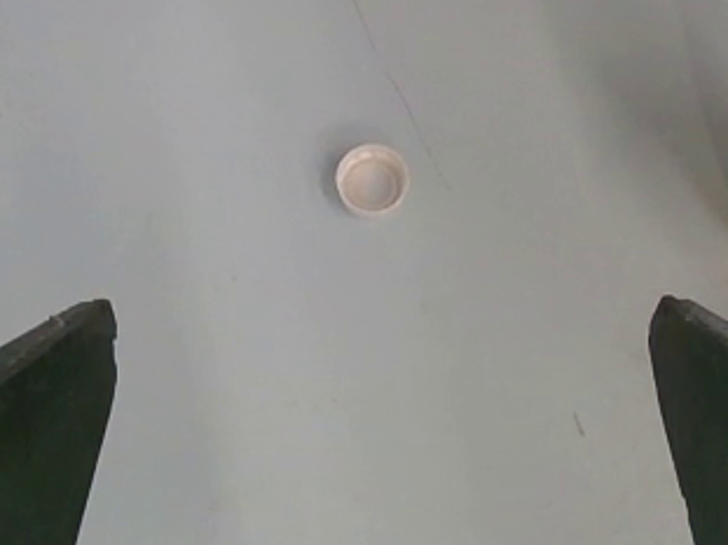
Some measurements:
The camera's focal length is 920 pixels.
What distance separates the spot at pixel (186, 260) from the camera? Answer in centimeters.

39.8 cm.

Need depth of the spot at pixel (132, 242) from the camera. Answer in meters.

0.400 m.

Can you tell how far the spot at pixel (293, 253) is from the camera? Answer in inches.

15.7 in.

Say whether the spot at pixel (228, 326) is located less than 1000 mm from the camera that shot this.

Yes.

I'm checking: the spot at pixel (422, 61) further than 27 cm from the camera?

Yes.

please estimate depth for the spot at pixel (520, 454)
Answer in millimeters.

380 mm.

